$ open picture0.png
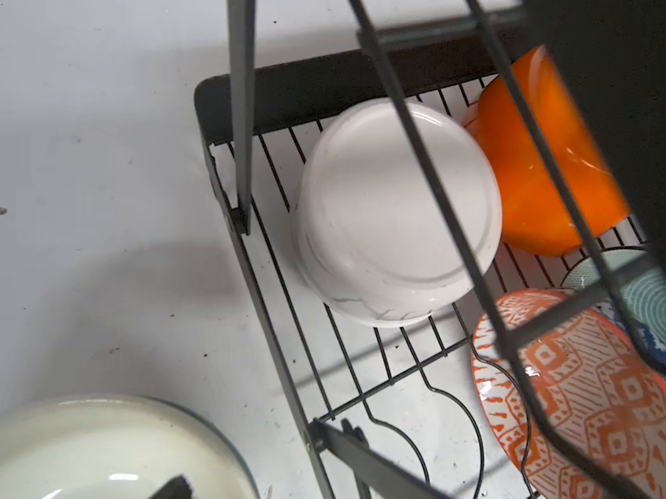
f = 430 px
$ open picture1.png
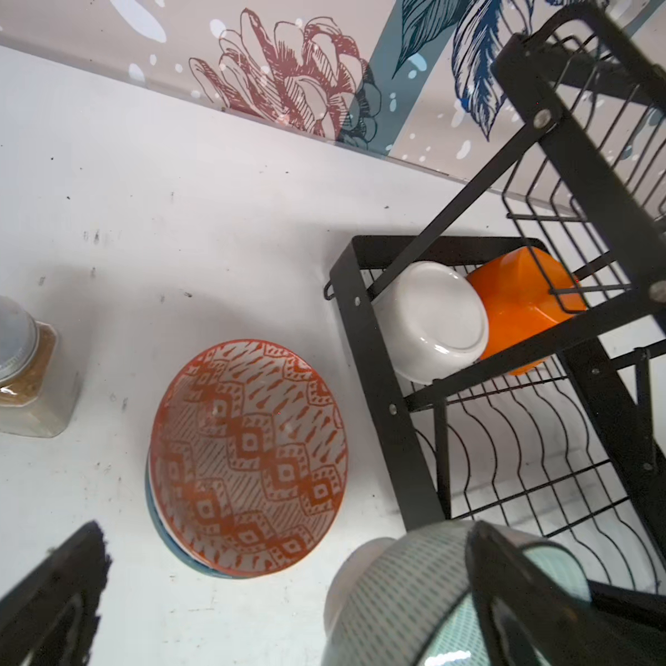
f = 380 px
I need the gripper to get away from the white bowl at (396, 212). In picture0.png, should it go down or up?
down
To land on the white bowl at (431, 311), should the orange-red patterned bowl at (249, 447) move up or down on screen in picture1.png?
up
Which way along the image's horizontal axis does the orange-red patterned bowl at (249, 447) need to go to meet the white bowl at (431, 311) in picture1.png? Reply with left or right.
right
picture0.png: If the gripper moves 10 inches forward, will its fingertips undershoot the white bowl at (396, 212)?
no
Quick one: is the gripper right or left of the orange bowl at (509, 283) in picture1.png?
left
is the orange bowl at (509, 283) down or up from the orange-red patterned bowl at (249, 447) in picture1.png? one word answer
up
